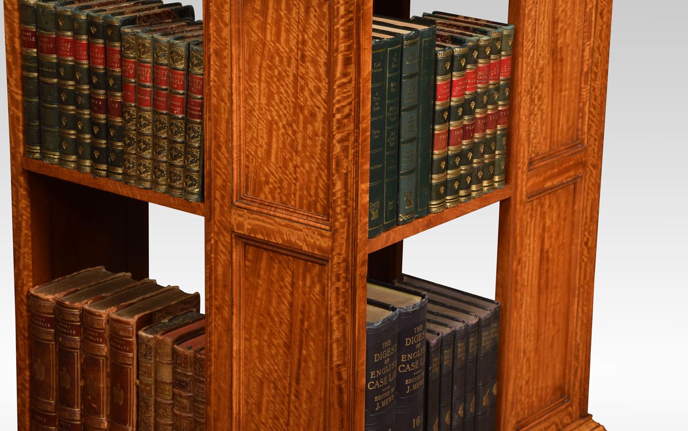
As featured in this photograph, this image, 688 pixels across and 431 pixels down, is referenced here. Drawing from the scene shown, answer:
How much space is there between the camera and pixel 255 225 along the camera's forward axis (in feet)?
11.0

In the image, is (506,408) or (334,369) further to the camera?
(506,408)

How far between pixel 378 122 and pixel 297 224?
0.94 ft

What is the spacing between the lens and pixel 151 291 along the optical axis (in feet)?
12.8

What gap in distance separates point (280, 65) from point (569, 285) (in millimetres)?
1270

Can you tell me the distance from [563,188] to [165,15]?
1.15m

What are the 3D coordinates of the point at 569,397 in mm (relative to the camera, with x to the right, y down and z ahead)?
(640, 518, 4219)

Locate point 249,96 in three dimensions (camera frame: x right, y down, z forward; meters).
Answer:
(-0.21, -0.26, 3.28)

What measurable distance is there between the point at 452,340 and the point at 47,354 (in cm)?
107

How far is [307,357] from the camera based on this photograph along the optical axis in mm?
3346

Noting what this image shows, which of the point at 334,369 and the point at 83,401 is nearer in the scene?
the point at 334,369

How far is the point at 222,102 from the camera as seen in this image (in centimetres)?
331

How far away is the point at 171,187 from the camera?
3.50 m

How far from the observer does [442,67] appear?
341cm

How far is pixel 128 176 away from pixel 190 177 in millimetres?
210

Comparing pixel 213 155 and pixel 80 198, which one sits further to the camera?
pixel 80 198

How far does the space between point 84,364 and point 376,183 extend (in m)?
1.05

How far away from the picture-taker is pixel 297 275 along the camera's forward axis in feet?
10.8

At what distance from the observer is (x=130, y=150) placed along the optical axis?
355 centimetres

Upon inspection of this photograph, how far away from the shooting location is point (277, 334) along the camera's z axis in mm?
3383

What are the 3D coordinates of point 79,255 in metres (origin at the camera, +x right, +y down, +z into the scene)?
(-0.72, 0.11, 4.03)
